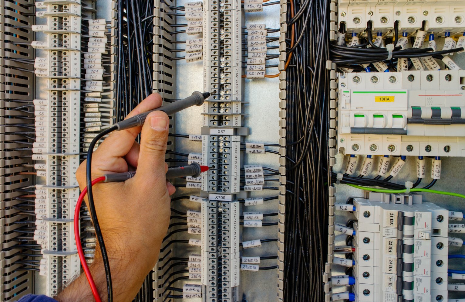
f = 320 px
(1) The terminal block seen at [221, 163]: how wide?
Solution: about 40 mm
(2) Along its longest axis, how long is the terminal block seen at [221, 163]?
Solution: about 66 mm
(3) Farther one, the terminal block seen at [221, 163] or the gray probe handle seen at [169, 174]?
Solution: the terminal block
(4) Please tell me how long the gray probe handle seen at [169, 174] is.
Solution: about 82 mm
